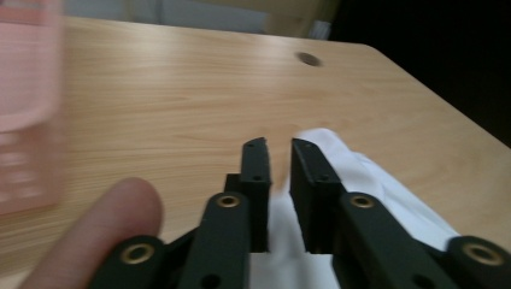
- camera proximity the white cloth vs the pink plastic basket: The pink plastic basket.
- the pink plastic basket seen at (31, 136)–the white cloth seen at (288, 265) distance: 174 mm.
